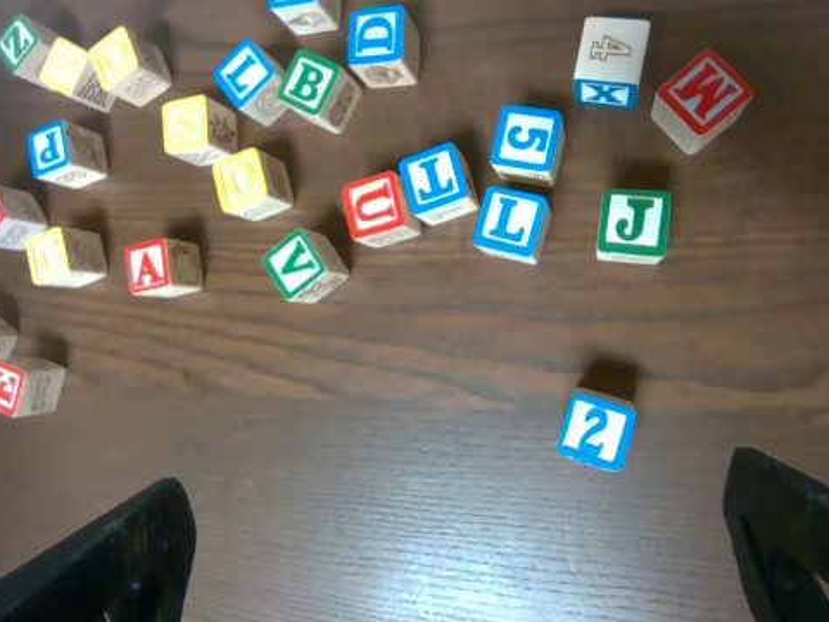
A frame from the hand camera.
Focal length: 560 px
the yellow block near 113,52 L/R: left
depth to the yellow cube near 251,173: 308 mm
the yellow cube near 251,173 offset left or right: 106 mm left
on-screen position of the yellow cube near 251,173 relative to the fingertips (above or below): above
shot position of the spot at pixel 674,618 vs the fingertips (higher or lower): lower
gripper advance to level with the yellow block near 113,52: 299 mm
